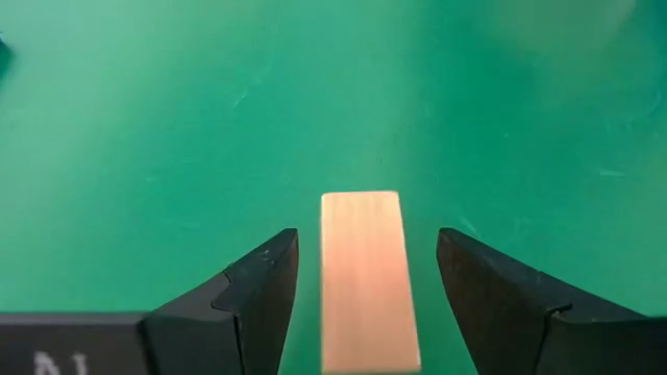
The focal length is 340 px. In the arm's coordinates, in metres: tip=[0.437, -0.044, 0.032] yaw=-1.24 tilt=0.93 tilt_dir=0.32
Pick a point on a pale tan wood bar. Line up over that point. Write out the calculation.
Pale tan wood bar: pixel (363, 280)
Spot straight below the gripper: (367, 249)
Gap right in the picture ≈ -0.002 m
Gap up in the picture ≈ -0.012 m
Picture right, in the arm's axes = (cos(yaw), sin(yaw)) = (cos(-1.24), sin(-1.24)) = (0.325, -0.946)
Picture up, in the arm's axes = (-sin(yaw), cos(yaw)) = (0.946, 0.325)
Move = gap right × picture right + gap up × picture up = -0.002 × (0.325, -0.946) + (-0.012) × (0.946, 0.325) = (-0.012, -0.002) m
Goal = tip + move = (0.437, -0.044) + (-0.012, -0.002) = (0.425, -0.046) m
Length of the move = √((-0.012)² + (-0.002)²) = 0.012 m
Lined up before moving (within 0.02 m)? 0.012 < 0.02, so yes
